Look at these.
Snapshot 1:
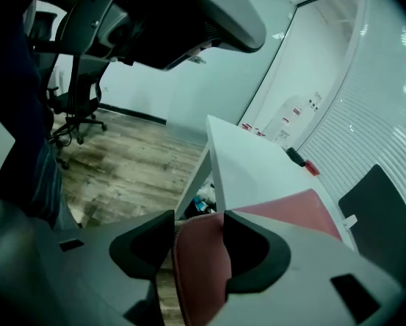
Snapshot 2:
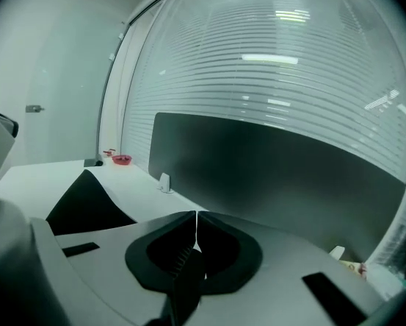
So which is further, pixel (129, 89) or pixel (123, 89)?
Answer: Pixel (123, 89).
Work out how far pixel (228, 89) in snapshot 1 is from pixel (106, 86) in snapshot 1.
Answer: 1775 millimeters.
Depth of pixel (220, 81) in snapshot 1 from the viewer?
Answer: 1089 millimeters.
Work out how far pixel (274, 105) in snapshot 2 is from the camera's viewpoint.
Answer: 214 millimeters.
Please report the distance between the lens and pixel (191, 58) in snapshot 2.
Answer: 299 millimeters.
